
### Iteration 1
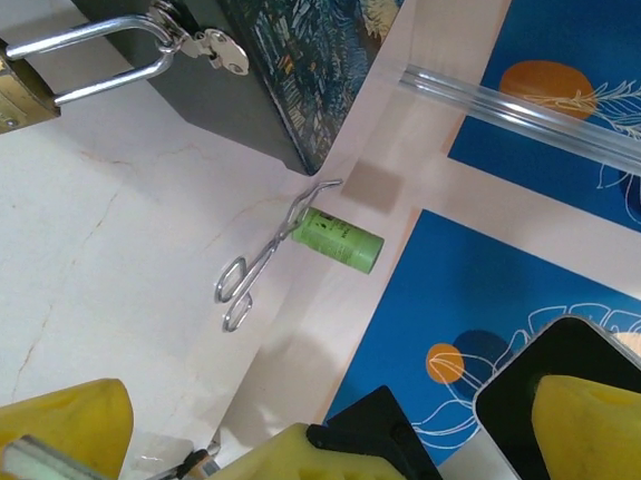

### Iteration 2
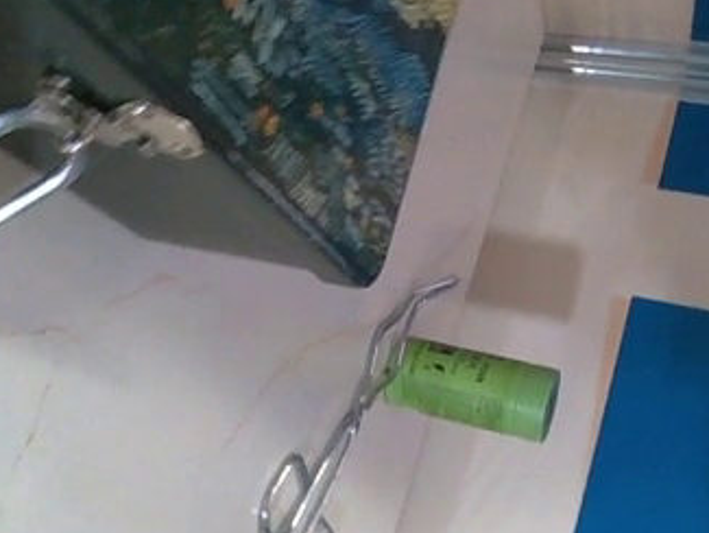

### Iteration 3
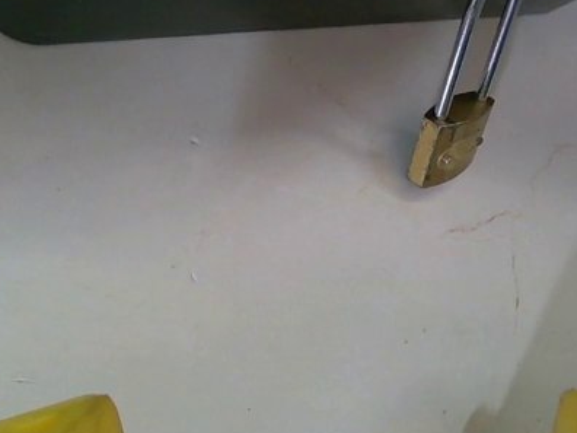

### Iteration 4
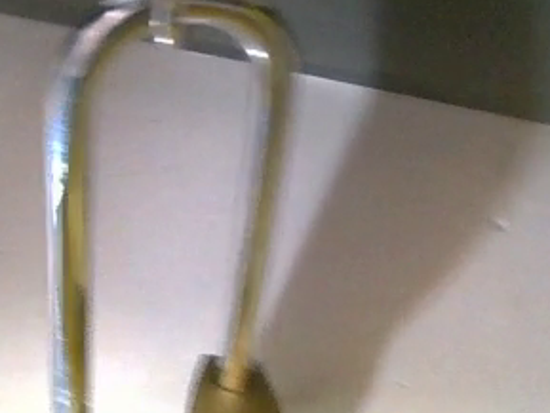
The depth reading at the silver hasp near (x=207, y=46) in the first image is 0.138 m.
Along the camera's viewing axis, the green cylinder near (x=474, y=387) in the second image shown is 0.548 m out.
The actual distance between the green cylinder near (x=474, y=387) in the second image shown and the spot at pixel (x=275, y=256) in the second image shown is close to 0.316 m.
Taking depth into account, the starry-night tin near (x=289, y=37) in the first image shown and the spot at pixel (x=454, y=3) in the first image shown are 0.613 m apart.
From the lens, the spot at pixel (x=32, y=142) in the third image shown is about 0.135 m away.
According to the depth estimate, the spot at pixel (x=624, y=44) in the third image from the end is 0.843 m from the camera.
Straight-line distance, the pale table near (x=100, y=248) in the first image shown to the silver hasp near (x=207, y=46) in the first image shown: 0.148 m.
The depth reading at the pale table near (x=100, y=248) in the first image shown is 0.239 m.
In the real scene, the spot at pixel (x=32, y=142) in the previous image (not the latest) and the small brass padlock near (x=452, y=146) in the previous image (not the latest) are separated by 0.121 m, point to point.
